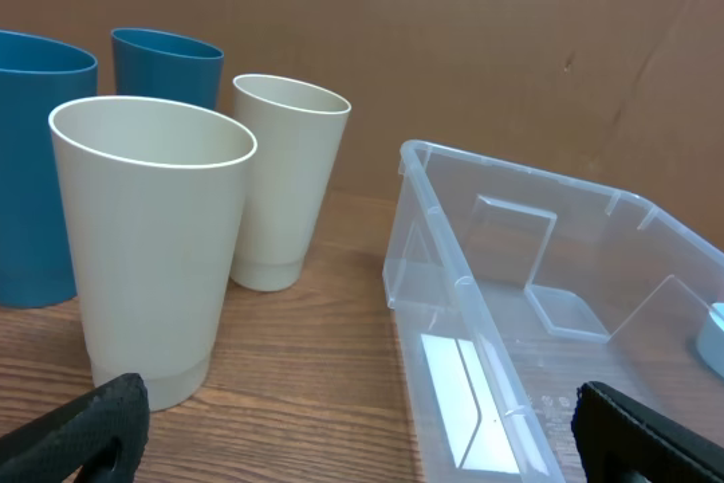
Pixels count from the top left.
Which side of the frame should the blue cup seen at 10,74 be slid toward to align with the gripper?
right
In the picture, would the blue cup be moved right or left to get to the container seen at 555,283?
right
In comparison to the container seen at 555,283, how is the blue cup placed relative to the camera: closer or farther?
closer
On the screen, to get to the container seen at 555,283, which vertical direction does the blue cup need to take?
down
